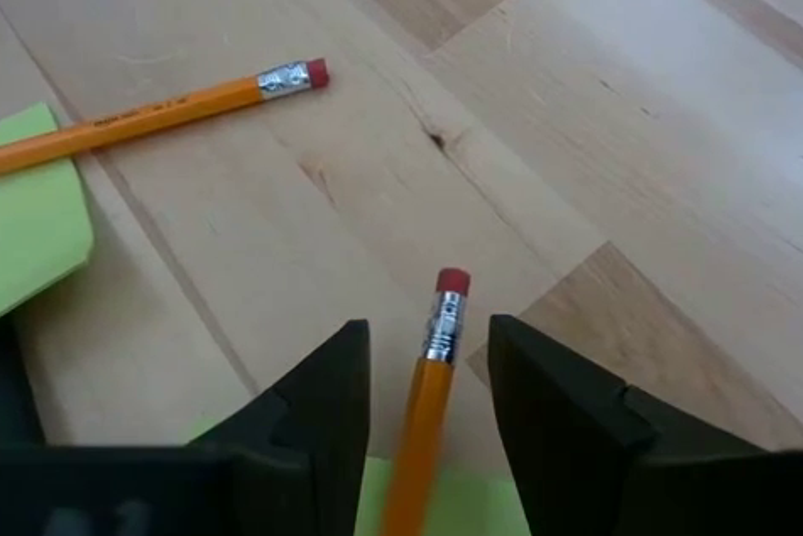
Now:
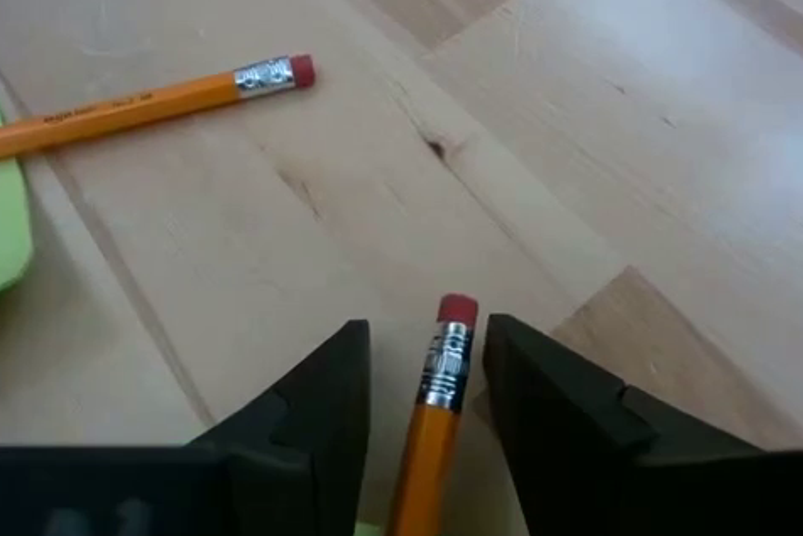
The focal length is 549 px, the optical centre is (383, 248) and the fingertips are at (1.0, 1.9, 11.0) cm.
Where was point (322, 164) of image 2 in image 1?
[336, 157]
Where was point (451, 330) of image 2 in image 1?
[447, 298]
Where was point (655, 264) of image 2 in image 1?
[630, 239]
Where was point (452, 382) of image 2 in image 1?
[447, 341]
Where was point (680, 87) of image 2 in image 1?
[661, 80]
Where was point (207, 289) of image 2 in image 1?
[242, 269]
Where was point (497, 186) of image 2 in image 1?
[491, 174]
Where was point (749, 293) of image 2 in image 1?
[713, 263]
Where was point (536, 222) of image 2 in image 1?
[525, 205]
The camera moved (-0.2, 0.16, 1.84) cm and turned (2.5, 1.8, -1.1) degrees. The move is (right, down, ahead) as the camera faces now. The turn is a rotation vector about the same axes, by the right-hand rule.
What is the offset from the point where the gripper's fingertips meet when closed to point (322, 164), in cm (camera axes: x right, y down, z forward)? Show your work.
Same point in image 1: (336, 157)
Lens distortion: small
Corrected for the turn = (336, 157) rotated by (-2.5, -1.8, 1.1) degrees = (320, 180)
Shift in y = 180 - 164 = 16 px
Pixels from centre = 180 - 248 = -68 px
Depth = (focal length * move down - pixels from centre * move ahead) / shift = (549 * 0.16 - (-68) * 1.84) / 16 = (87.84 - (-125.12)) / 16 = 212.96 / 16 = 13.3 cm
Right of the camera = (x - centre x) * depth / focal length = (322 - 383) * 13.3 / 549 = -1.5 cm
Down from the camera = (y - centre y) * depth / focal length = (164 - 248) * 13.3 / 549 = -2.0 cm
Offset = (right, down, depth) - fingertips = (-1.5, -2.0, 13.3) - (1.0, 1.9, 11.0) = (-2.5, -3.9, 2.3) cm
Between the fingers? no
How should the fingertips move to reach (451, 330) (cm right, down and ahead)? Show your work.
Same point in image 1: (447, 298)
Lens distortion: small
Corrected for the turn = (447, 298) rotated by (-2.5, -1.8, 1.1) degrees = (429, 323)
Shift in x = 429 - 451 = -22 px
Pixels from centre = 429 - 383 = 46 px
Depth = (focal length * move right - pixels from centre * move ahead) / shift = (549 * (-0.2) - 46 * 1.84) / (-22) = (-109.8 - 84.64) / (-22) = -194.44 / (-22) = 8.8 cm
Right of the camera = (x - centre x) * depth / focal length = (451 - 383) * 8.8 / 549 = 1.1 cm
Down from the camera = (y - centre y) * depth / focal length = (330 - 248) * 8.8 / 549 = 1.3 cm
Offset = (right, down, depth) - fingertips = (1.1, 1.3, 8.8) - (1.0, 1.9, 11.0) = (0.1, -0.6, -2.2) cm
Between the fingers? maybe
